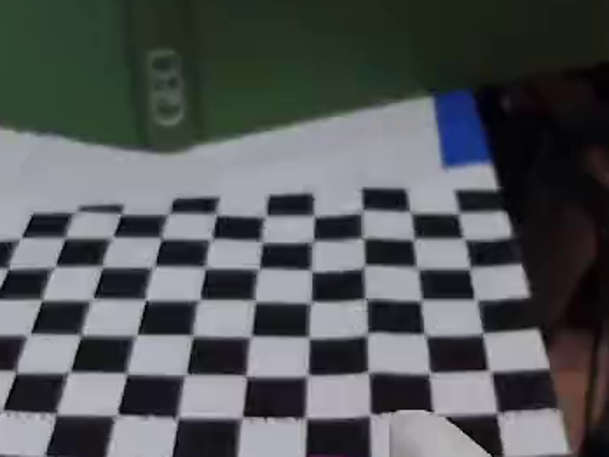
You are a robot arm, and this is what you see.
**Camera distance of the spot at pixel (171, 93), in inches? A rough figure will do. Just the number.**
17

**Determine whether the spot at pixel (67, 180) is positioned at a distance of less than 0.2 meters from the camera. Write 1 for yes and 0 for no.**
0

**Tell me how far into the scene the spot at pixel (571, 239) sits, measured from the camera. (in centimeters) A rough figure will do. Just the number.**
114

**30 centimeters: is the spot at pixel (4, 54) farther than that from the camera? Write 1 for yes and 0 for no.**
1

